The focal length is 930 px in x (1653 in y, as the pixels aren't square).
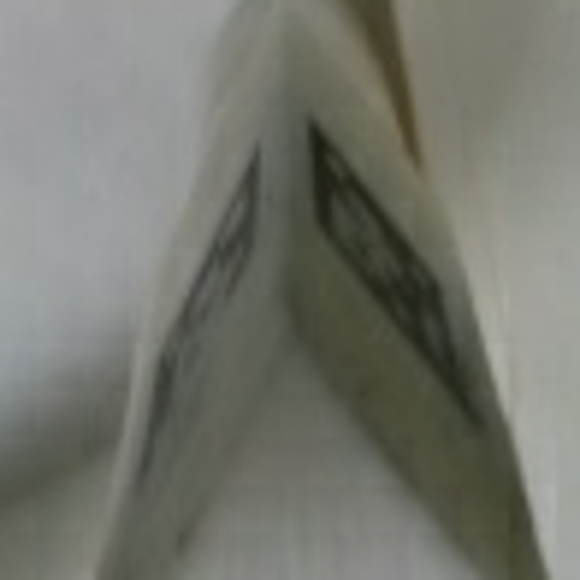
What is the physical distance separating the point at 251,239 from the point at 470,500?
0.025 m

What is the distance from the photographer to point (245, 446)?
6.9cm

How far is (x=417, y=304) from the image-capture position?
0.099 meters

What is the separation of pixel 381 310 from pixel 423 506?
0.019m

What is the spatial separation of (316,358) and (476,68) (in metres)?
0.068

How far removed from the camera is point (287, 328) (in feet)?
0.227

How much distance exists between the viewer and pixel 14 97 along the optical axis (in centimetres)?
15.6

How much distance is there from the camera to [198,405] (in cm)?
8.4

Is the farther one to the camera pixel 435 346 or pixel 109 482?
pixel 109 482

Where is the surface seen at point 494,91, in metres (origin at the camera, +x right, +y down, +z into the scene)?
(0.029, -0.016, 0.130)

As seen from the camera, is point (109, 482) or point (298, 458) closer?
point (298, 458)

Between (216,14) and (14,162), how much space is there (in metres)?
0.037

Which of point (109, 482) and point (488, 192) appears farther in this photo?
point (109, 482)

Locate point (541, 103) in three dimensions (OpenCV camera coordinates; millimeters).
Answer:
(36, -15, 131)

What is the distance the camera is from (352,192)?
102 mm

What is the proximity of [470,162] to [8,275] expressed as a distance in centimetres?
8.0

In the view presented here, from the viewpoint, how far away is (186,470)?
0.257 ft

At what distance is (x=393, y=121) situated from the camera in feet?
0.473

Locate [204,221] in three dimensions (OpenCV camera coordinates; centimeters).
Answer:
(-1.1, -0.5, 11.9)

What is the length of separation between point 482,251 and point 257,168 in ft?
0.155

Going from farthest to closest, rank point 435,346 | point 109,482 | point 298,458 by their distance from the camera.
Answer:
point 109,482 > point 435,346 > point 298,458

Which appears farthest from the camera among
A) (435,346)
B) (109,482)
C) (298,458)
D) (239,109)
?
(109,482)

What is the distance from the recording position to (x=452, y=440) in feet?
0.275
